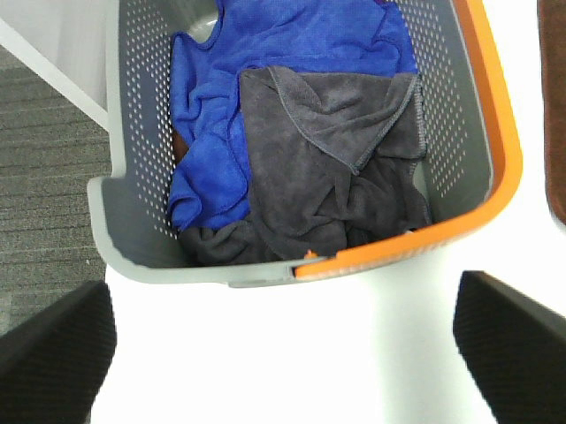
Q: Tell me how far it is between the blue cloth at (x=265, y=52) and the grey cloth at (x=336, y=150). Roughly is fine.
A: 0.13 m
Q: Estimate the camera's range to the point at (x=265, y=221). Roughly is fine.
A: 0.38 m
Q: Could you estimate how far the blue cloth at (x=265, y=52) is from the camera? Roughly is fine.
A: 0.45 m
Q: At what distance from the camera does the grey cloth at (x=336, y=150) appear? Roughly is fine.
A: 0.41 m
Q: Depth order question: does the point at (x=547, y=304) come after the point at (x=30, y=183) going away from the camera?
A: nope
